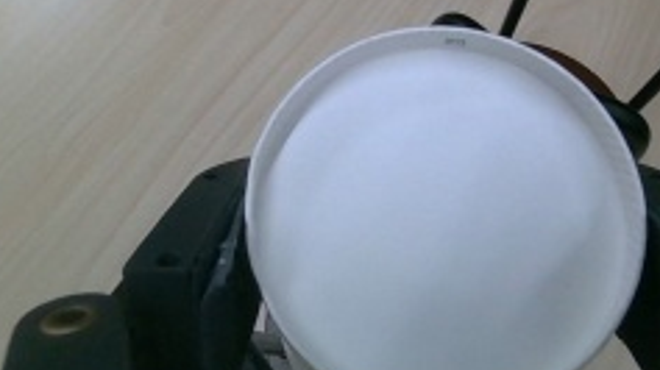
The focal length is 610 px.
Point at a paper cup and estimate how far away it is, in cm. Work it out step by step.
Pixel: (446, 207)
Edges: (271, 308), (620, 133)
Apparent size = sqrt((620 - 271)**2 + (308 - 133)**2) = 390 px
Actual size ~ 5.3 cm
Depth = focal length * actual size / apparent size = 610 * 5.3 / 390 = 8.3 cm
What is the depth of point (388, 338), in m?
0.076
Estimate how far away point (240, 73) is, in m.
0.302
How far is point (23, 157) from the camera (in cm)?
28.5
